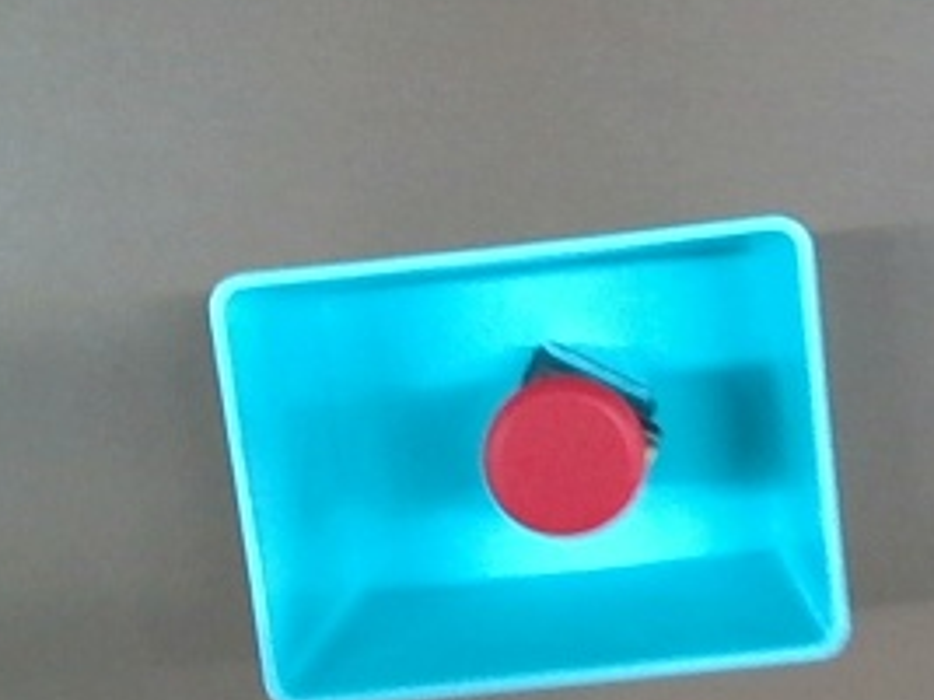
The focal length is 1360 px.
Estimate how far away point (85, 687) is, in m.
0.415
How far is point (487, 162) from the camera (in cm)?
39.1
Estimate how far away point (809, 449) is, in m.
0.339
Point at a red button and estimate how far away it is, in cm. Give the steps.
Pixel: (564, 449)
Edges: (508, 512), (625, 396)
Size in the image = √((625 − 508)² + (512 − 396)²) = 165 px
True size ≈ 4.0 cm
Distance = focal length × true size / size in the image = 1360 × 4.0 / 165 = 33.0 cm
